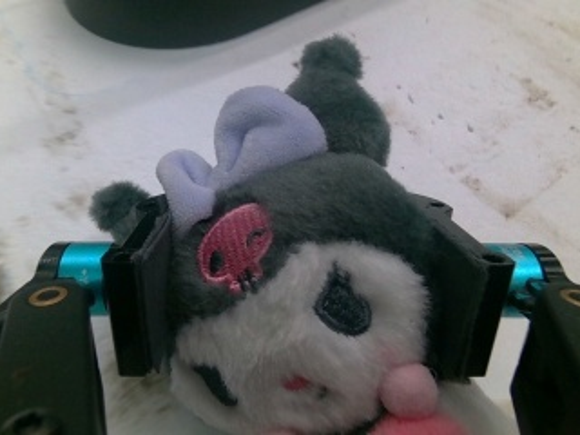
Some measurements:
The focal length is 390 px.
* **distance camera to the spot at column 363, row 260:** 8.1 cm.
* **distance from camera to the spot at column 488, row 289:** 7.7 cm.
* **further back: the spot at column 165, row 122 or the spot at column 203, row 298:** The spot at column 165, row 122.
